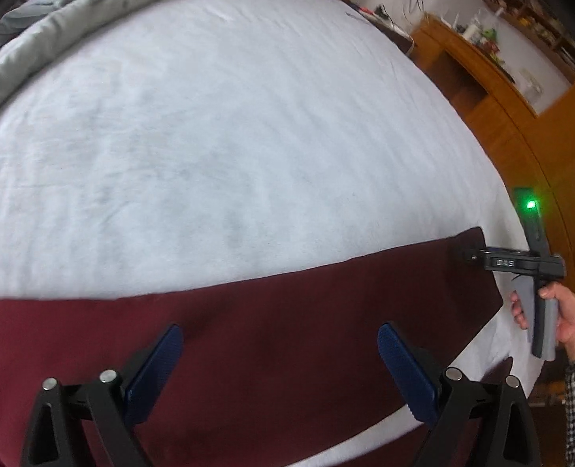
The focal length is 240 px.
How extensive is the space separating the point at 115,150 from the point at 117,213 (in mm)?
99

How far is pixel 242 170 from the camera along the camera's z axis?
10.65 inches

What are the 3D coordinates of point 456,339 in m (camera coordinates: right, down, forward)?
(0.203, 0.120, 0.219)

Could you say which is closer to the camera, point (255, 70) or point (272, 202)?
point (272, 202)

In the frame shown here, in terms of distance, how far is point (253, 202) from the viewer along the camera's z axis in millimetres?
257

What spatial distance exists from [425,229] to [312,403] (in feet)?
0.884

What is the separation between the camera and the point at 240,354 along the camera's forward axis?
0.172 m

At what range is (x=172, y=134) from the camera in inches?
10.63

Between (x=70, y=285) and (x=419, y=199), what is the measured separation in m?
0.456

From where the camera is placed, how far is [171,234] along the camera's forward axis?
0.220 m

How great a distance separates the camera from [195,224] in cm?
23.1

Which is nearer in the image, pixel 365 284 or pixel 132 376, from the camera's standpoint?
pixel 132 376

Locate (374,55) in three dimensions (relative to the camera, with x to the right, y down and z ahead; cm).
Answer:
(27.5, -56.6, 58.2)

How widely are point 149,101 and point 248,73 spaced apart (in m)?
0.175

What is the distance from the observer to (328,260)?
9.83 inches

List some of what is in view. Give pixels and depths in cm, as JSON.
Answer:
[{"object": "pants", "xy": [281, 333], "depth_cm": 18.7}]

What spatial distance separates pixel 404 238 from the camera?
11.42 inches

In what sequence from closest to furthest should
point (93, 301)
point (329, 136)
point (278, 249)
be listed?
1. point (93, 301)
2. point (278, 249)
3. point (329, 136)
